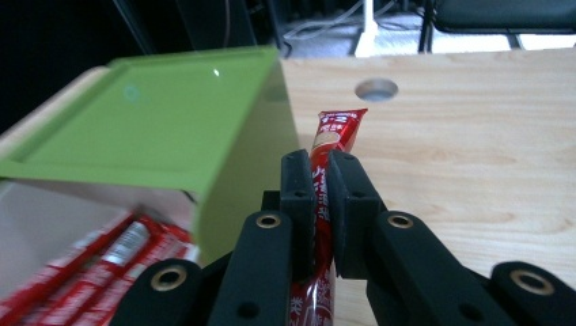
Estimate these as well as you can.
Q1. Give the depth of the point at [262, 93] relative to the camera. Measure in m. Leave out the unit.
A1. 0.168

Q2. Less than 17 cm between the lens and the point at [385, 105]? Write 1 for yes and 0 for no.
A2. 0

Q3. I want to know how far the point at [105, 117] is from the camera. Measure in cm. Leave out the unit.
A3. 18.0

